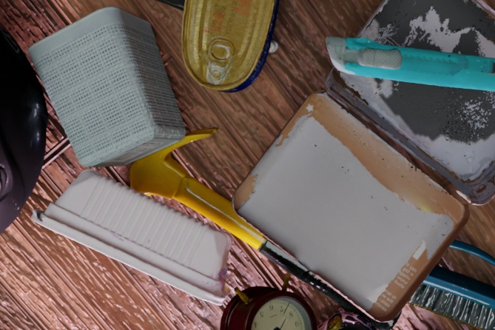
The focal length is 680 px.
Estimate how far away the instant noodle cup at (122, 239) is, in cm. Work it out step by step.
Endpoints: (35, 210), (225, 298)
Physical size ≈ 18.6 cm
Size in pixels = √((225 - 35)² + (298 - 210)²) = 209 px
Depth = focal length × physical size / size in pixels = 680 × 18.6 / 209 = 60.5 cm
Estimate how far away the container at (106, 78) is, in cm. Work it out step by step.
Endpoints: (78, 20), (143, 157)
Physical size ≈ 13.3 cm
Size in pixels = √((143 - 78)² + (157 - 20)²) = 152 px
Depth = focal length × physical size / size in pixels = 680 × 13.3 / 152 = 59.5 cm
